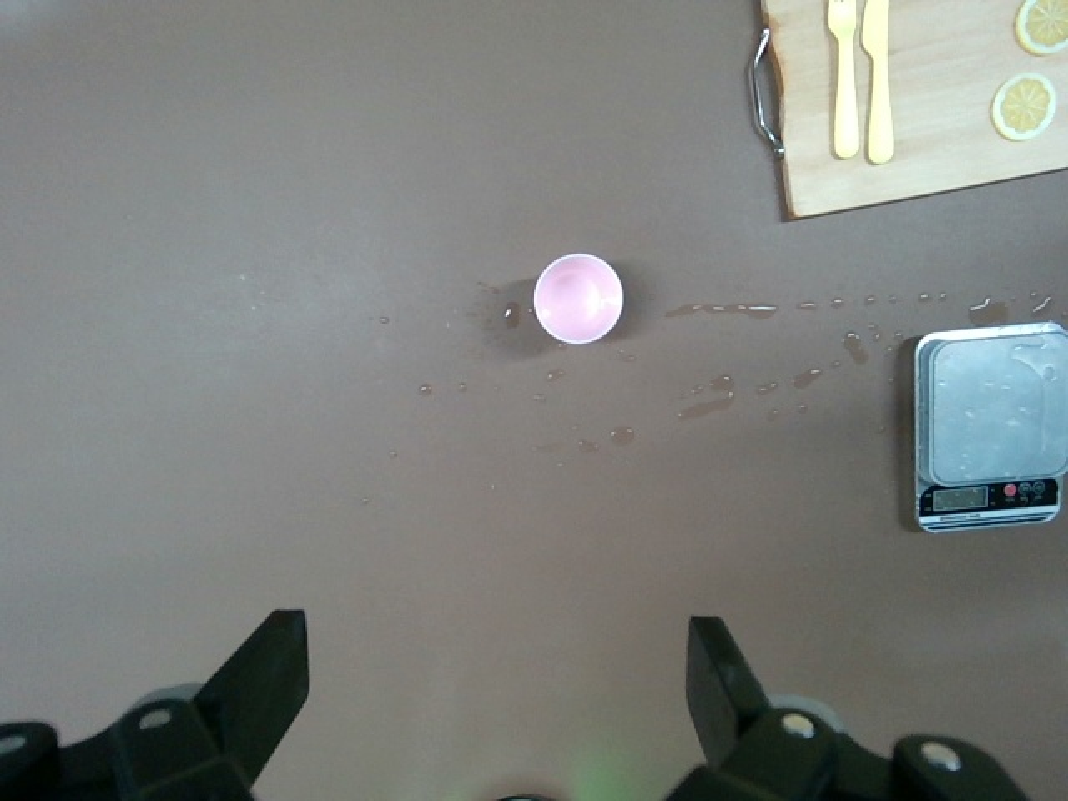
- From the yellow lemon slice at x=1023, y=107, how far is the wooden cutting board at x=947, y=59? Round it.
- ~9 centimetres.
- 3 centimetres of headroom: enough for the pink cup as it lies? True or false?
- False.
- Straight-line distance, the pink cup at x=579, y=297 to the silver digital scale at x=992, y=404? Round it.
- ~41 centimetres.
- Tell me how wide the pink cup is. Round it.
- ~8 centimetres.
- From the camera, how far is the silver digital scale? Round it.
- ~62 centimetres.
